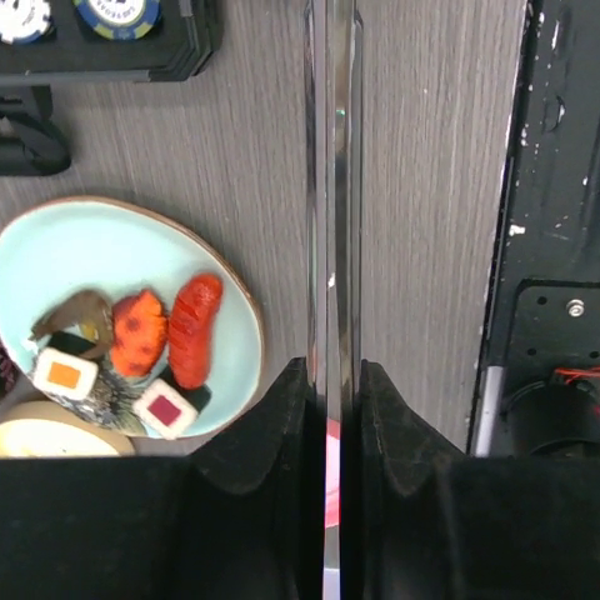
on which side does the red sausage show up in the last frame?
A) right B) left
B)

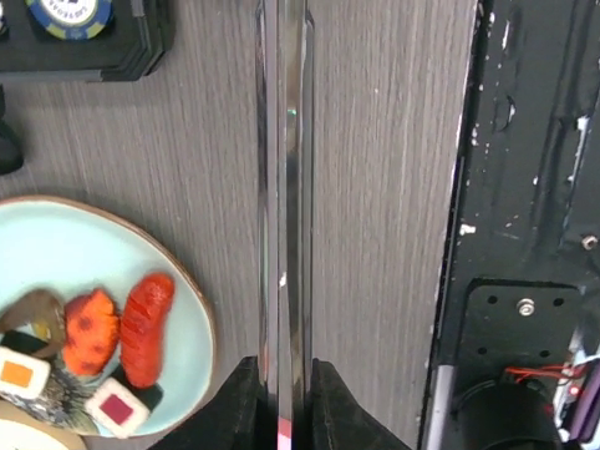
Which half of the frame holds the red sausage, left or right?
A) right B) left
B)

